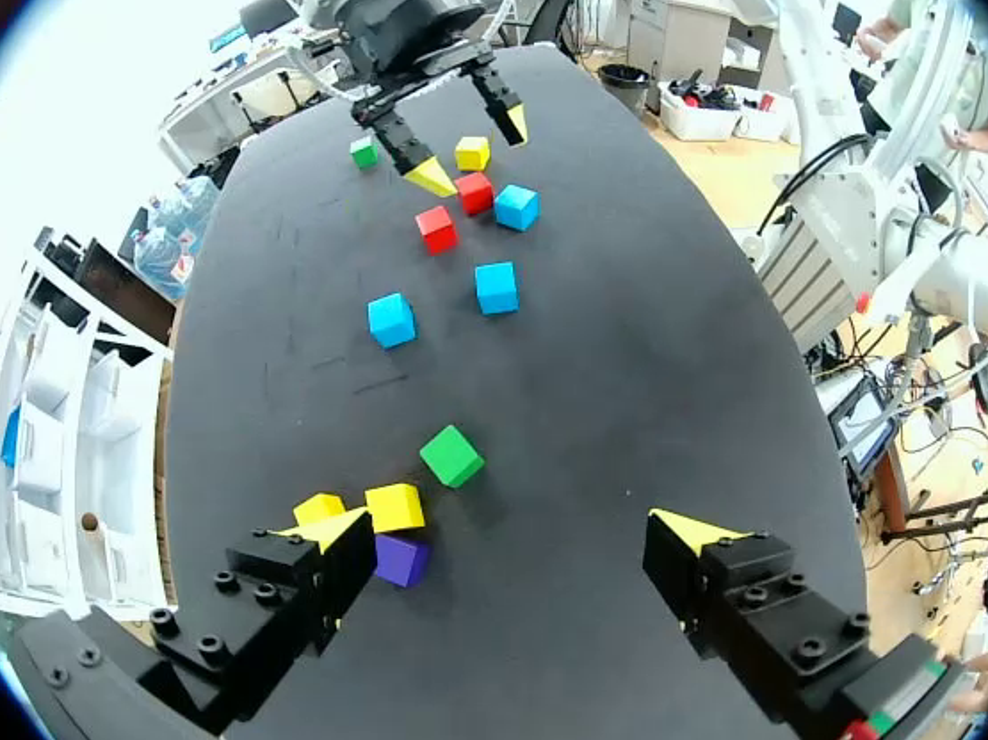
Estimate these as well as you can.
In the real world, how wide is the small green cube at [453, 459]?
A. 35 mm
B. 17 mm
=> A.
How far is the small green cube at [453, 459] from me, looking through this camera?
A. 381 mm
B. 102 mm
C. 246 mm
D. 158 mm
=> C.
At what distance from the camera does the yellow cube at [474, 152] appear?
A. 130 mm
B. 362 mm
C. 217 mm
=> B.
